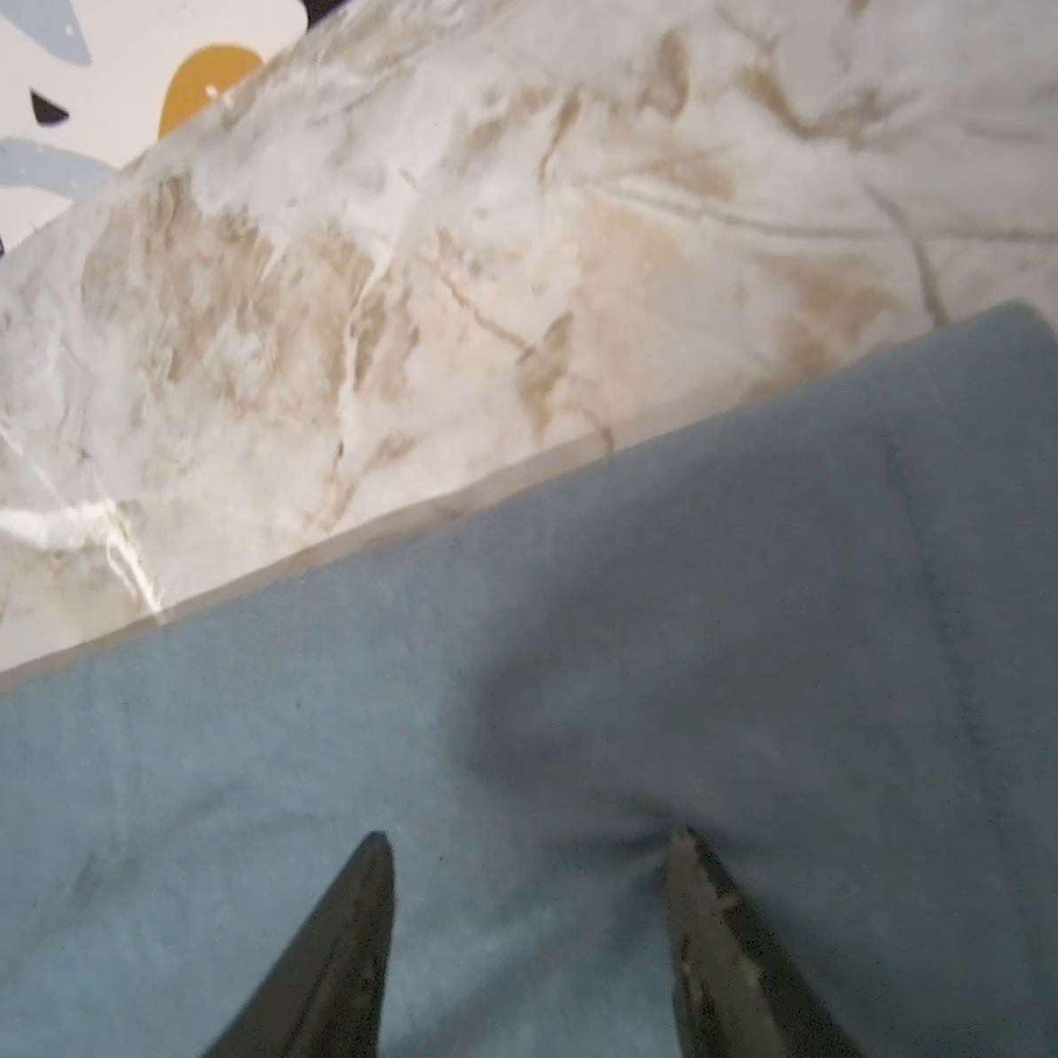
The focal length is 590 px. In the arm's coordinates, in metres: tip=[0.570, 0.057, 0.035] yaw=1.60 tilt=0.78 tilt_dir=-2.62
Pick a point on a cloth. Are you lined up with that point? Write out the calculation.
Cloth: at (800, 633)
Going straight down, the gripper lands at: (556, 840)
Offset right in the image ≈ 0.043 m
Offset up in the image ≈ 0.033 m
Image right, in the arm's axes = (cos(yaw), sin(yaw)) = (cos(1.60), sin(1.60)) = (-0.029, 1.000)
Image up, in the arm's axes = (-sin(yaw), cos(yaw)) = (-1.000, -0.029)
Move = offset right · image right + offset up · image up = 0.043 · (-0.029, 1.000) + 0.033 · (-1.000, -0.029) = (-0.034, 0.042) m
New position = tip + move = (0.570, 0.057) + (-0.034, 0.042) = (0.536, 0.099) m
Distance to move = √((-0.034)² + 0.042²) = 0.054 m
Lined up (within 0.02 m)? 0.054 ≥ 0.02, so no
